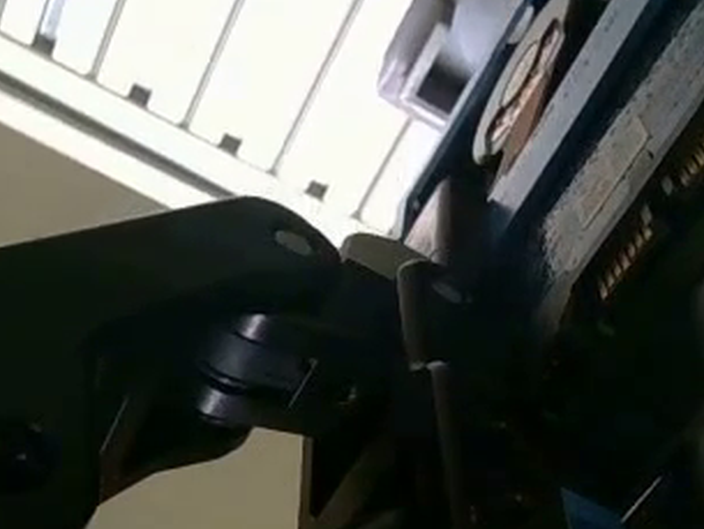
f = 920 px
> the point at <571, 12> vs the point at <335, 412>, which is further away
Looks like the point at <571, 12>.
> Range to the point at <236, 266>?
Maybe 10.5 centimeters.
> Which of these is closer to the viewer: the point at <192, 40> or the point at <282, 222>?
Should be the point at <282, 222>.
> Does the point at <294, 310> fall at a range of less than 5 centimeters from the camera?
No.
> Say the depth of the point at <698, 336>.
Roughly 10.7 centimeters.
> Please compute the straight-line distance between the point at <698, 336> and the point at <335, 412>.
~4.5 centimeters
